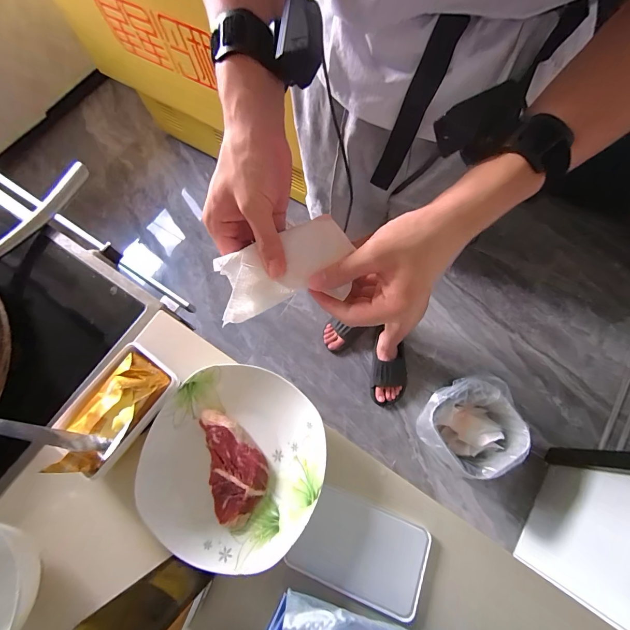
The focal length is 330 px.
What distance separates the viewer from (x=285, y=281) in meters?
0.29

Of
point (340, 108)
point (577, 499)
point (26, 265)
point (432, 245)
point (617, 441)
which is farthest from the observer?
point (617, 441)

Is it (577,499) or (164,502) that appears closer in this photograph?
(164,502)

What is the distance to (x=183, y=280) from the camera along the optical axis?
1.44 meters

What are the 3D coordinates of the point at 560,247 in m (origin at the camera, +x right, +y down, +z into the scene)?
(1.031, -0.281, 1.393)

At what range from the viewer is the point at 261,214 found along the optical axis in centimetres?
26.9

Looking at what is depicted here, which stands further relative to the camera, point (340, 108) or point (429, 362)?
point (429, 362)

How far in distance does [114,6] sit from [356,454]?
1489 millimetres

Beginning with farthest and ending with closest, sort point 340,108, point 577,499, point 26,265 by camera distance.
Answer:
point 577,499 > point 26,265 > point 340,108

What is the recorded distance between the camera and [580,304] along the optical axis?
4.279 feet

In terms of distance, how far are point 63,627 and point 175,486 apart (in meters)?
0.15

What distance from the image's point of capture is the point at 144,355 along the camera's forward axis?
39.9 cm

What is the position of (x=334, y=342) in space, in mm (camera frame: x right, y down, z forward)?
(75, 105, 1253)

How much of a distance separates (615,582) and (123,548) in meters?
0.99

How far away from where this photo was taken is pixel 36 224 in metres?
0.51

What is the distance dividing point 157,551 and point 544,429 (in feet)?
3.97

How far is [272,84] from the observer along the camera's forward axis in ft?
0.93

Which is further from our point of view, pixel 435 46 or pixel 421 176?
pixel 421 176

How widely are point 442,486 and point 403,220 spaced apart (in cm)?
110.9

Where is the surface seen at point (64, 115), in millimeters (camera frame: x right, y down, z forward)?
(-1333, -1060, 1767)

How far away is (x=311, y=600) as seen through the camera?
0.902ft

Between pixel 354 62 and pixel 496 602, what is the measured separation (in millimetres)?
649

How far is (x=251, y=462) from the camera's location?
0.36 metres
